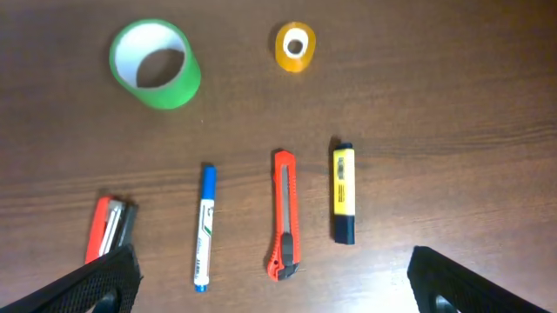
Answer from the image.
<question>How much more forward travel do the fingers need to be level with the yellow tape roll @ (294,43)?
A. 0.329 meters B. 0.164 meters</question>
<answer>A.</answer>
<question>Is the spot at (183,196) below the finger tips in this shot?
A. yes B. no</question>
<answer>B.</answer>
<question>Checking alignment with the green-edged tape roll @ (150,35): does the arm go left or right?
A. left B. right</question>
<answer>A.</answer>
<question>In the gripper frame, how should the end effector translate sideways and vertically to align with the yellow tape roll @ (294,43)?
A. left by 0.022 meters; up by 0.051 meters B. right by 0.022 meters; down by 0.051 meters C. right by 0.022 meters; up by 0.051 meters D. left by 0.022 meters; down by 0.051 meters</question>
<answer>C.</answer>
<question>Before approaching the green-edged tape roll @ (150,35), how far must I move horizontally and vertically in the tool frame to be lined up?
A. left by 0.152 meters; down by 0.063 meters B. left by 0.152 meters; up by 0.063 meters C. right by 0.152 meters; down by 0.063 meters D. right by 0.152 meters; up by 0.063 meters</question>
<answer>B.</answer>
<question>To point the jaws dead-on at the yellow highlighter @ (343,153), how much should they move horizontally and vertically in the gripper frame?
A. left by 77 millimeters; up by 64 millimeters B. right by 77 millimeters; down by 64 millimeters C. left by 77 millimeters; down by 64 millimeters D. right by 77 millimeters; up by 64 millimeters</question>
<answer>B.</answer>
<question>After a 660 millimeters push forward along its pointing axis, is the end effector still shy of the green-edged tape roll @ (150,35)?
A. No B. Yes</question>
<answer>A.</answer>
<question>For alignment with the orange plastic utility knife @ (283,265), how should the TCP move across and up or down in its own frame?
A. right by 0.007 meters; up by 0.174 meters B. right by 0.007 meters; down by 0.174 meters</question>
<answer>B.</answer>
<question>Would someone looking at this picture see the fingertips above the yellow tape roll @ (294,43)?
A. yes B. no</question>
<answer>B.</answer>
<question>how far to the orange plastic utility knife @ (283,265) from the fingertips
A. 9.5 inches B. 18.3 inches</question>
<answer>A.</answer>
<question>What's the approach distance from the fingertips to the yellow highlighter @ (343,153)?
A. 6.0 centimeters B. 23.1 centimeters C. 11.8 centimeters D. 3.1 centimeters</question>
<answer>B.</answer>
